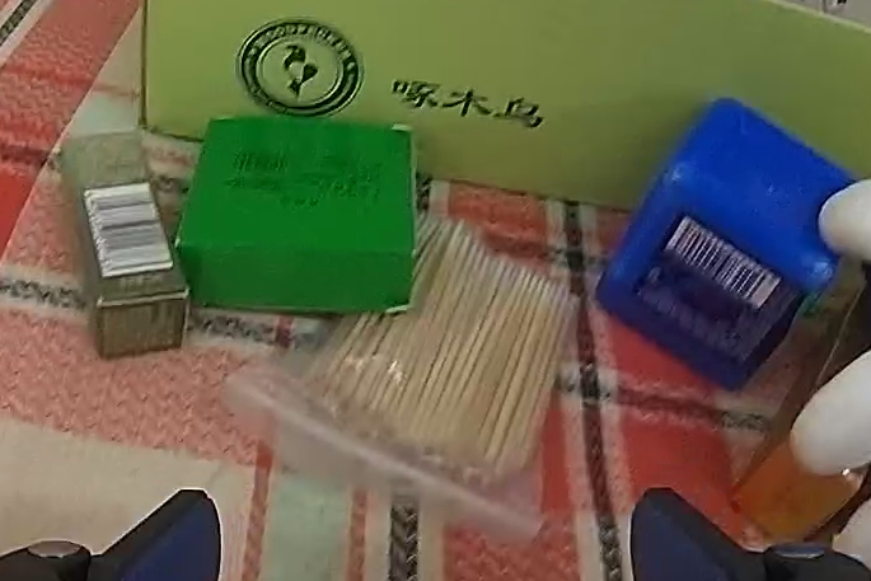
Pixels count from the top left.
Tell me the distance between the camera and the small green carton seen at <299, 215>. Answer in a sentence.
Answer:
It's about 0.237m away.
Quick check: width of the small green carton seen at <299, 215>? Tell me briefly.
Answer:
0.059m or so.
Please report the distance between the lens and the green box seen at <539, 66>. Tell me briefly.
Answer:
Depth: 0.268m.
